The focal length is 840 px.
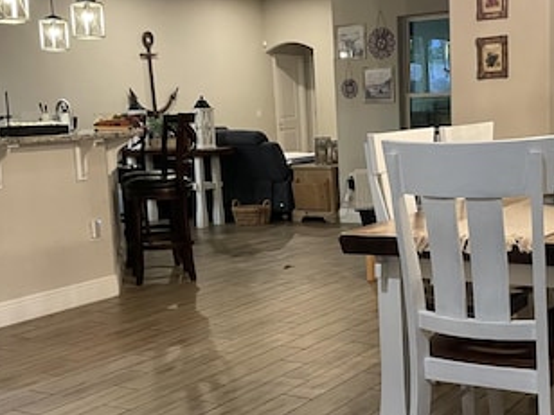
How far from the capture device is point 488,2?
200 inches

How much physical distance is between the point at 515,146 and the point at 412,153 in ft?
0.94

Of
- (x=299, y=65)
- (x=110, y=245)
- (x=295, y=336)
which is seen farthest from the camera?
(x=299, y=65)

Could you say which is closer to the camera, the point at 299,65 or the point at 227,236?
the point at 227,236

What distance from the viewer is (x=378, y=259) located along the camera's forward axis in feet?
8.57

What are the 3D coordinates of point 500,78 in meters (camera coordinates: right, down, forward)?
(1.38, -0.80, 5.11)

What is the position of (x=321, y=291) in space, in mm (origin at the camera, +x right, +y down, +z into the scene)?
(290, 551, 5466)

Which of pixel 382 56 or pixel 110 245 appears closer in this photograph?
pixel 110 245

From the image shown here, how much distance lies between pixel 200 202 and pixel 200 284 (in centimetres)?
312

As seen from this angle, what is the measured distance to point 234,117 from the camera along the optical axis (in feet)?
39.7

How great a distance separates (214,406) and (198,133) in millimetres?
5828

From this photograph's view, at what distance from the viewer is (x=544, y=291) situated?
2.18 metres

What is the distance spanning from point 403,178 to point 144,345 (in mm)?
2471

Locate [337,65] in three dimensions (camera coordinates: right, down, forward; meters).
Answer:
(0.61, -1.43, 8.47)

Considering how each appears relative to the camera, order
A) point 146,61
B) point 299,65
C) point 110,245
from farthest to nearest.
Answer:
point 299,65
point 146,61
point 110,245

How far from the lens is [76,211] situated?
216 inches

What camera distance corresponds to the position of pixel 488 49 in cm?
513

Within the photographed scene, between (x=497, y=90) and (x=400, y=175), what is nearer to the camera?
(x=400, y=175)

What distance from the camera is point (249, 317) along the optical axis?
4896 mm

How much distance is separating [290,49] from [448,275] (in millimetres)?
10834

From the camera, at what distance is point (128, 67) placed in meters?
10.6

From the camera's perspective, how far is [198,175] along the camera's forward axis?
29.3ft

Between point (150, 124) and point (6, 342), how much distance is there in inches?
131
